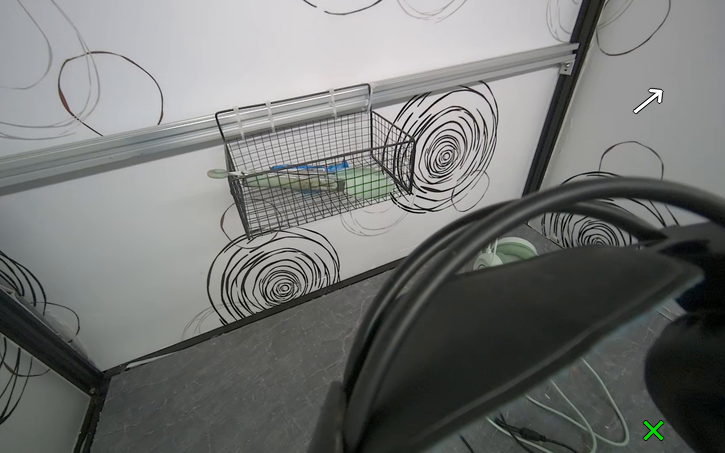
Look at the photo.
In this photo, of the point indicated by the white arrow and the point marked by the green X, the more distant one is the point indicated by the white arrow.
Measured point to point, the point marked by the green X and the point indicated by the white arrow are 570 millimetres apart.
